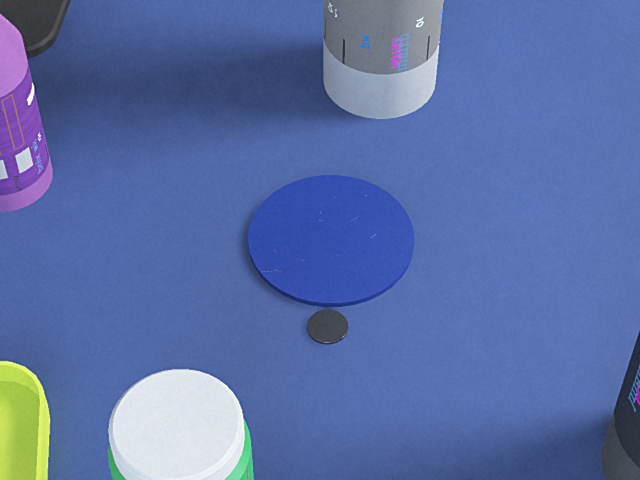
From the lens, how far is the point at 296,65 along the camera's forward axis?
0.899 meters

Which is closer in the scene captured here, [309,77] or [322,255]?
[322,255]

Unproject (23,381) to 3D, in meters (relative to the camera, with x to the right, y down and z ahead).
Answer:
(-0.164, 0.078, 0.727)

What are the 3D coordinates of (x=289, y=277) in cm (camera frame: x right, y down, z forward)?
(-1.8, 2.2, 77.7)

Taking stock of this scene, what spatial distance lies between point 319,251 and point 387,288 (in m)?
0.048

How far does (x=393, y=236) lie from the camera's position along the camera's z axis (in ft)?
2.616

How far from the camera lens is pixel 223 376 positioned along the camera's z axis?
738 millimetres

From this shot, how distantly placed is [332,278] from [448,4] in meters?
0.265

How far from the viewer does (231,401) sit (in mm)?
556

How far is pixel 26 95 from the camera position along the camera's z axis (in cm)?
76.5

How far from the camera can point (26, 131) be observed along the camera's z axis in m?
0.779

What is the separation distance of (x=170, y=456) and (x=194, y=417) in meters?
0.021

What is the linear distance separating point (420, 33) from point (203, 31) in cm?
17.8

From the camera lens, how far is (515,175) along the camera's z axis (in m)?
0.835

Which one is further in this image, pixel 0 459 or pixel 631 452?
pixel 0 459

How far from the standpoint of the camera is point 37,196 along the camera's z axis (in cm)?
82.0

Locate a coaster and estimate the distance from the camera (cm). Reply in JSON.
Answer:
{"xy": [331, 241], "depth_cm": 79.5}

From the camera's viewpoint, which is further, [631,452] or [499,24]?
[499,24]
